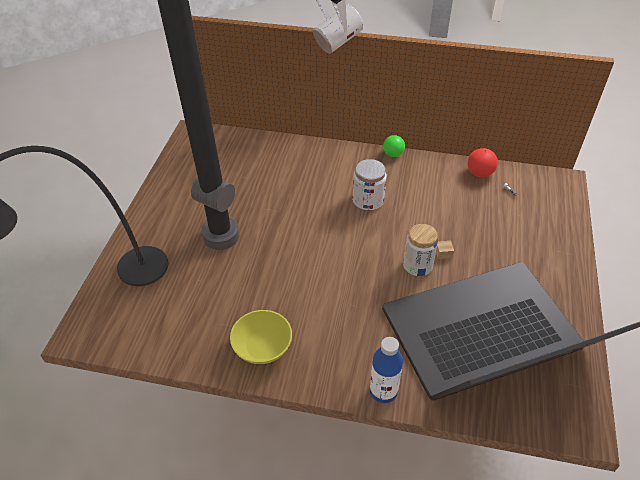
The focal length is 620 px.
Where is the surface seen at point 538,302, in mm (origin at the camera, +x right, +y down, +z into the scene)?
(462, 132, 1311)

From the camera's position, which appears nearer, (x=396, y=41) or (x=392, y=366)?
(x=392, y=366)

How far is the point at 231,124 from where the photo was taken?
1.932 m

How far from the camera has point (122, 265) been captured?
138.0 centimetres

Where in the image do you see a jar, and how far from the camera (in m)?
(420, 249), 1.309 m

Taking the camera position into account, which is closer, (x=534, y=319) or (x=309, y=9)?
(x=534, y=319)

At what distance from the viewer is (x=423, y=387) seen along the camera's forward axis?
118.9cm

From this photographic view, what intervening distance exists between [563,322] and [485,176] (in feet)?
1.479

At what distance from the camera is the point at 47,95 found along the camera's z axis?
114.62 inches

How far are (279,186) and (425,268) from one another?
0.448 metres

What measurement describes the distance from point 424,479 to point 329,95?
1099 mm

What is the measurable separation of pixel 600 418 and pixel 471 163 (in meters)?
0.682

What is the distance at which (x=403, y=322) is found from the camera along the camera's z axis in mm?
1279

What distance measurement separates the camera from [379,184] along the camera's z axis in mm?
1454

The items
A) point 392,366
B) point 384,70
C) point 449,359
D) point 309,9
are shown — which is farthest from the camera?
point 309,9

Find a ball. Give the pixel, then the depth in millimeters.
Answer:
[394,146], 1610 millimeters

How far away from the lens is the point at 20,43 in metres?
3.031

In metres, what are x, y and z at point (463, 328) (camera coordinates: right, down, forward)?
(0.293, 0.181, 1.268)

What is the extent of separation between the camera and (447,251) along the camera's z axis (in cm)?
139.3
